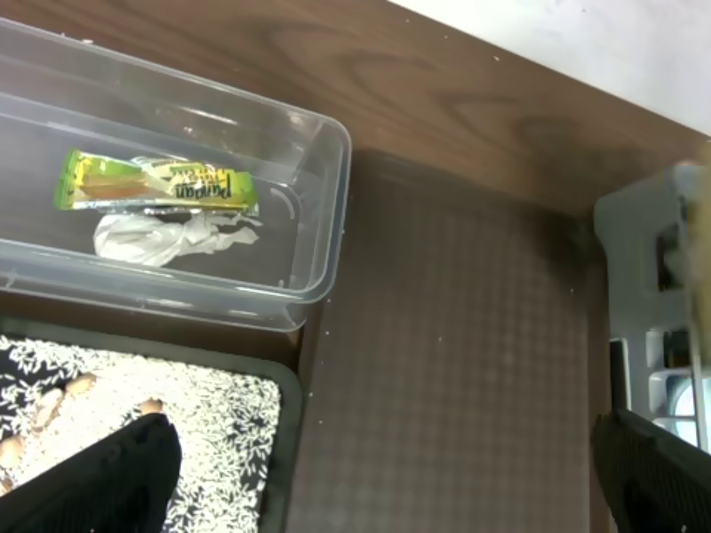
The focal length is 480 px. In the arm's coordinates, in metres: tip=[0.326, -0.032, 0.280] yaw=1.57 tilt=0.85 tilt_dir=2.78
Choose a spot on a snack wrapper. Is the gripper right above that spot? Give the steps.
Snack wrapper: pixel (159, 187)
Where the gripper would land: (234, 427)
Error right in the picture: about -0.074 m
Error up in the picture: about 0.169 m
Picture right, in the arm's axes = (cos(yaw), sin(yaw)) = (cos(1.57), sin(1.57)) = (0.001, 1.000)
Picture up, in the arm's axes = (-sin(yaw), cos(yaw)) = (-1.000, 0.001)
Move = error right * picture right + error up * picture up = -0.074 * (0.001, 1.000) + 0.169 * (-1.000, 0.001) = (-0.169, -0.074) m
New position = tip + move = (0.326, -0.032) + (-0.169, -0.074) = (0.157, -0.106) m
Distance to move = sqrt((-0.169)^2 + (-0.074)^2) = 0.184 m
Lined up (within 0.02 m)? 0.184 >= 0.02, so no
